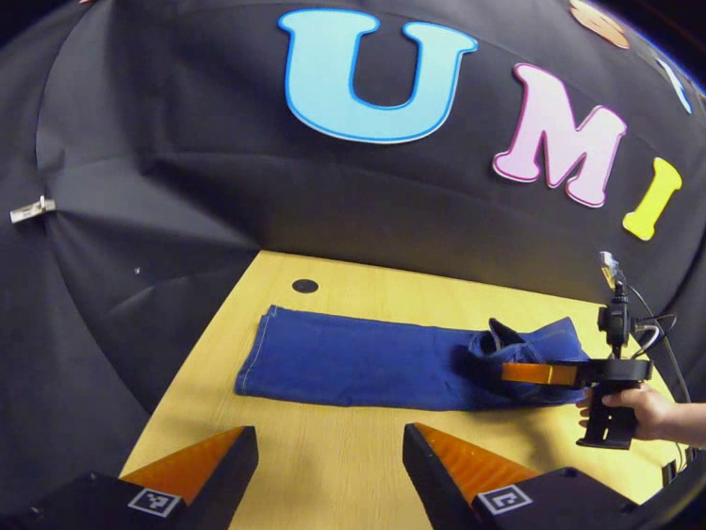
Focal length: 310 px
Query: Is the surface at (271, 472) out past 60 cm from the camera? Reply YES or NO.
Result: NO.
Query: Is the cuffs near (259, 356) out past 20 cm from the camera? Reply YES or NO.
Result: YES.
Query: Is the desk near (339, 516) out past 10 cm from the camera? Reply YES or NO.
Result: YES.
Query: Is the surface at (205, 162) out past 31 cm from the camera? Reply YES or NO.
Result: YES.
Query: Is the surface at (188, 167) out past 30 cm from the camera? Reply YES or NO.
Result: YES.
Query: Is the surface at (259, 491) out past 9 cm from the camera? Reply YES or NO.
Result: YES.
